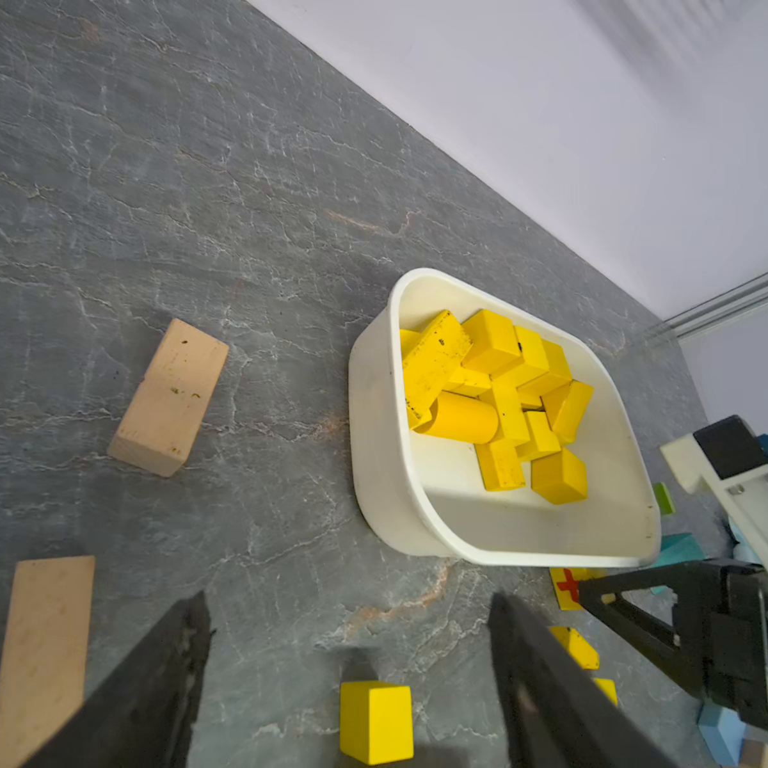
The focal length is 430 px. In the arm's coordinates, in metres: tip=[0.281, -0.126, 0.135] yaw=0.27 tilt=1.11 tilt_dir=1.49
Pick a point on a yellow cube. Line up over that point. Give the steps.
Yellow cube: pixel (376, 721)
Where the gripper would land: (176, 634)
Gap right in the picture ≈ 0.085 m
Gap up in the picture ≈ -0.032 m
Picture right, in the arm's axes = (cos(yaw), sin(yaw)) = (cos(0.27), sin(0.27)) = (0.964, 0.267)
Picture up, in the arm's axes = (-sin(yaw), cos(yaw)) = (-0.267, 0.964)
Move = gap right * picture right + gap up * picture up = 0.085 * (0.964, 0.267) + (-0.032) * (-0.267, 0.964) = (0.090, -0.008) m
Target = tip + move = (0.281, -0.126) + (0.090, -0.008) = (0.371, -0.134) m
Length of the move = sqrt(0.090^2 + (-0.008)^2) = 0.090 m
Lined up already (within 0.02 m)? 0.090 >= 0.02, so no
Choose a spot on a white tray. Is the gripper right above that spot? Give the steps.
White tray: pixel (367, 433)
Where the gripper would land: (176, 634)
Gap right in the picture ≈ 0.079 m
Gap up in the picture ≈ 0.092 m
Picture right, in the arm's axes = (cos(yaw), sin(yaw)) = (cos(0.27), sin(0.27)) = (0.964, 0.267)
Picture up, in the arm's axes = (-sin(yaw), cos(yaw)) = (-0.267, 0.964)
Move = gap right * picture right + gap up * picture up = 0.079 * (0.964, 0.267) + 0.092 * (-0.267, 0.964) = (0.052, 0.110) m
Target = tip + move = (0.281, -0.126) + (0.052, 0.110) = (0.333, -0.016) m
Length of the move = sqrt(0.052^2 + 0.110^2) = 0.122 m
Lined up (within 0.02 m)? 0.122 >= 0.02, so no
